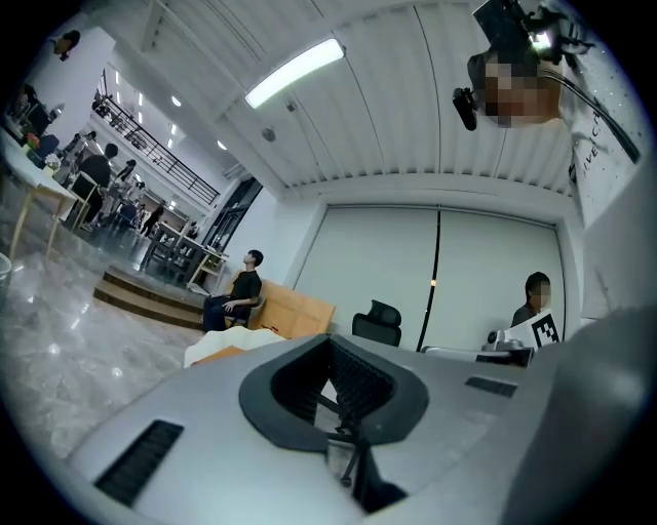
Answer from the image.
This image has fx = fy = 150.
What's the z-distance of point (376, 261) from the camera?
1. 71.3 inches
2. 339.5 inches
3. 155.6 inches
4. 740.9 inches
1
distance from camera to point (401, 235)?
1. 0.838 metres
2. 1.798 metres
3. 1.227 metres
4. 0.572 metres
2
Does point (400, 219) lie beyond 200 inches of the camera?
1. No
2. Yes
1
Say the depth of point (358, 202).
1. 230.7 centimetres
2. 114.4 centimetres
1
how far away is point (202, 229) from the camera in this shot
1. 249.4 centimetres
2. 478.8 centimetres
2
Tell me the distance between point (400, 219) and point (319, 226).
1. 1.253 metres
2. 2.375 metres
1
